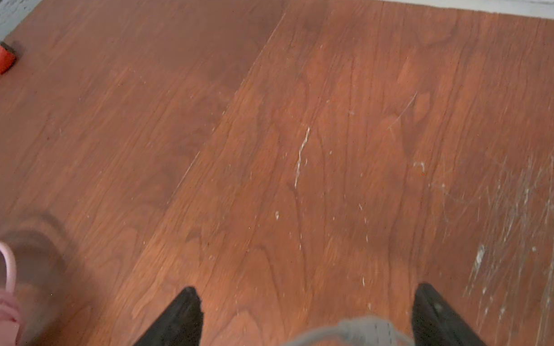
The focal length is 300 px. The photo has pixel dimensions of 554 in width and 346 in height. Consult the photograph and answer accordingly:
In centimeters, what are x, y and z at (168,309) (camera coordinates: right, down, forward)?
(-2.8, 3.3, 8.8)

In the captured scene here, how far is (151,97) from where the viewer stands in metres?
0.364

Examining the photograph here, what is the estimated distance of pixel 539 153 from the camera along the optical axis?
19.8cm

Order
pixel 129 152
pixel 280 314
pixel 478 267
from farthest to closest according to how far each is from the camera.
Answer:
1. pixel 129 152
2. pixel 280 314
3. pixel 478 267

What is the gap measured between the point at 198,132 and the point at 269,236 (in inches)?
5.19

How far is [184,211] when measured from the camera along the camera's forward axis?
0.287 metres

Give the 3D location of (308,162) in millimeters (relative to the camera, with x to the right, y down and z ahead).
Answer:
(28, -10, 261)

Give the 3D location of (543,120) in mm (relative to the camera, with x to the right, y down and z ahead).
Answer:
(196, -36, 204)

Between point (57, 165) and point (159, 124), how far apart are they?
132 millimetres

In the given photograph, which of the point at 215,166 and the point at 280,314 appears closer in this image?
the point at 280,314

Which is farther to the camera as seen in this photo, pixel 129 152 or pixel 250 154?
pixel 129 152

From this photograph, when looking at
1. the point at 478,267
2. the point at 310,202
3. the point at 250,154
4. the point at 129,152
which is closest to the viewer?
the point at 478,267

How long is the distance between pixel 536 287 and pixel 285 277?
15.8cm

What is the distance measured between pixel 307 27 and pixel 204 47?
13.1 cm

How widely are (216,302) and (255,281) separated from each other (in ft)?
0.105

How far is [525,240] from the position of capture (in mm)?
186

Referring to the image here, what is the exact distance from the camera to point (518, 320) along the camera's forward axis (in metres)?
0.176

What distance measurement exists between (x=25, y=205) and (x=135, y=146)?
0.136 metres

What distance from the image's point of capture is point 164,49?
1.287ft

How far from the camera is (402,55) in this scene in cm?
26.5

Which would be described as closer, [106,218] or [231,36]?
[106,218]

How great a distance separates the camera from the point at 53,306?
0.984 ft

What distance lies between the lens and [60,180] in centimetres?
36.1
